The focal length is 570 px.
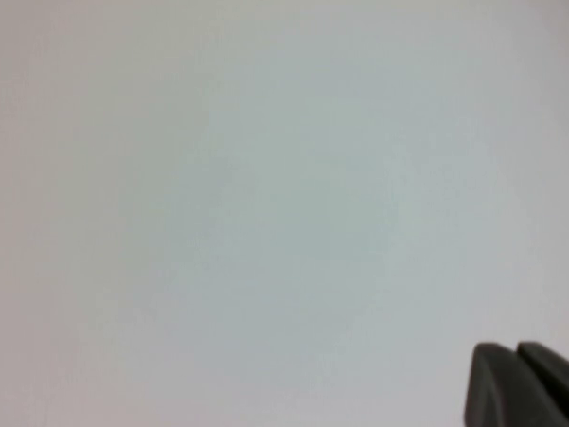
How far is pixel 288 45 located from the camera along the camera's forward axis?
48.5 centimetres

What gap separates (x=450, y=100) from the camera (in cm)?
49.7

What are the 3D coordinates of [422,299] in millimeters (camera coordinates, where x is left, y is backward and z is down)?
(-117, -484, 73)

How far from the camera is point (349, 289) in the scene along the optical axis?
47.9 cm

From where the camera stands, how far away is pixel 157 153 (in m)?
0.470

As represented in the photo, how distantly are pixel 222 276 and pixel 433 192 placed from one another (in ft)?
0.630

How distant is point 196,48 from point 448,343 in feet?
1.057

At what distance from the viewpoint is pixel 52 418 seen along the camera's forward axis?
44.9 centimetres

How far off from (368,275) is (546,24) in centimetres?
27.0

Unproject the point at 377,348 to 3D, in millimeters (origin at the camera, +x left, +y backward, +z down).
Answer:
(-77, -477, 113)

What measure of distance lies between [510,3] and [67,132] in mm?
391

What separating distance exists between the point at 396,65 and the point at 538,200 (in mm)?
168

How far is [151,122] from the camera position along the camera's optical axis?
0.471 m

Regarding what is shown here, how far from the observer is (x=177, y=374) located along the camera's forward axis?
46.1cm

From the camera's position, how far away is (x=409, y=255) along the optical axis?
48.6 centimetres

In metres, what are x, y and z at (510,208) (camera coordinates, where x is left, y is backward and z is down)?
(-0.194, -0.496, -0.004)

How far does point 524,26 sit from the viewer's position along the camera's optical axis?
0.508 metres

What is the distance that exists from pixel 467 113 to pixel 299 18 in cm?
16.3
